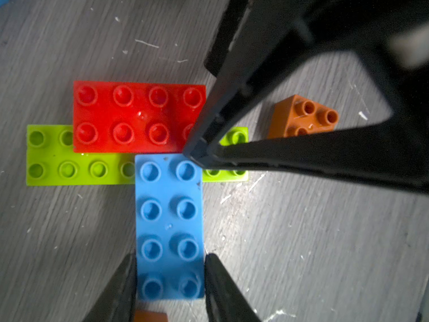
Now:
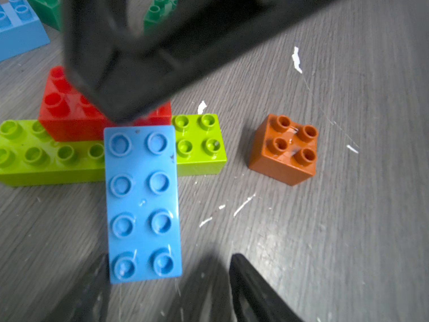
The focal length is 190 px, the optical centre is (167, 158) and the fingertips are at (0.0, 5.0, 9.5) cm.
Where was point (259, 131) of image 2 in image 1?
[280, 108]
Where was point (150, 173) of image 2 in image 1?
[178, 199]
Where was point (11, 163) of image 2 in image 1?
[48, 176]
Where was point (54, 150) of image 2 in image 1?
[87, 165]
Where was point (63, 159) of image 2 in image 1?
[97, 176]
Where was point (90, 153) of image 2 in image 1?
[122, 172]
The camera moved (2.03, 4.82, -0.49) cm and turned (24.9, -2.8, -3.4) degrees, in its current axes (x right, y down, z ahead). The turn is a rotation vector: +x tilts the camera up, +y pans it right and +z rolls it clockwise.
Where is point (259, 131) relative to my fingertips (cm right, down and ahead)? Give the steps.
Match in image 1: (280, 108)
Lens distortion: small
Without the rotation = (280, 108) rotated by (-24.9, 2.8, 3.4) degrees = (292, 199)
Disparity in y = 199 - 131 = 68 px
Pixels from centre = 199 - 158 = 41 px
Depth = (focal length · move down - pixels from centre · move ahead) / disparity = (190 · 4.82 - 41 · (-0.49)) / 68 = (915.8 - (-20.09)) / 68 = 935.89 / 68 = 13.8 cm
Right of the camera ≈ 6.6 cm
Down from the camera ≈ -1.8 cm
From the fingertips = (right, down, depth) - fingertips = (6.6, -1.8, 13.8) - (0.0, 5.0, 9.5) = (6.6, -6.8, 4.3) cm
Between the fingers? no
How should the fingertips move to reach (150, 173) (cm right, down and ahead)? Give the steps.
Match in image 1: (178, 199)
Lens distortion: small
Without the rotation = (178, 199) rotated by (-24.9, 2.8, 3.4) degrees = (185, 303)
Disparity in y = 303 - 173 = 130 px
Pixels from centre = 303 - 158 = 145 px
Depth = (focal length · move down - pixels from centre · move ahead) / disparity = (190 · 4.82 - 145 · (-0.49)) / 130 = (915.8 - (-71.05)) / 130 = 986.85 / 130 = 7.6 cm
Right of the camera = (x - centre x) · depth / focal length = (150 - 167) · 7.6 / 190 = -0.7 cm
Down from the camera = (y - centre y) · depth / focal length = (173 - 158) · 7.6 / 190 = 0.6 cm
From the fingertips = (right, down, depth) - fingertips = (-0.7, 0.6, 7.6) - (0.0, 5.0, 9.5) = (-0.7, -4.4, -1.9) cm
Between the fingers? no
